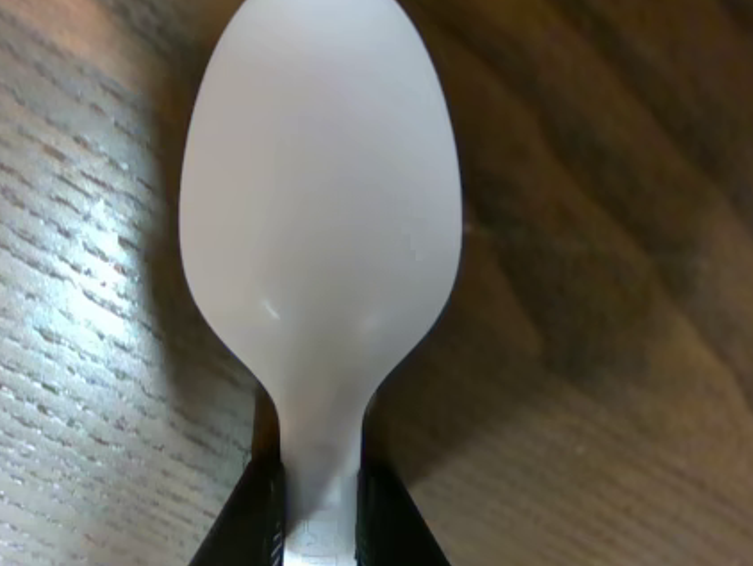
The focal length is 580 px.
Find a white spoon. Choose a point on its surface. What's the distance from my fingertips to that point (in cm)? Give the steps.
Where the fingertips would meet: at (307, 489), depth ≈ 9.5 cm
White spoon: at (322, 222), depth ≈ 7.1 cm
Ahead = object depth − fingertip depth = 7.1 − 9.5 = -2.4 cm
Right of the fingertips ≈ 0.2 cm
Down from the fingertips ≈ -4.1 cm
Straight-line distance = √(ahead² + right² + down²) = √((-2.4)² + 0.2² + (-4.1)²) = 4.8 cm
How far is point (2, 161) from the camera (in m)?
0.072
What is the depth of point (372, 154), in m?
0.068
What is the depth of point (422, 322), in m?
0.078
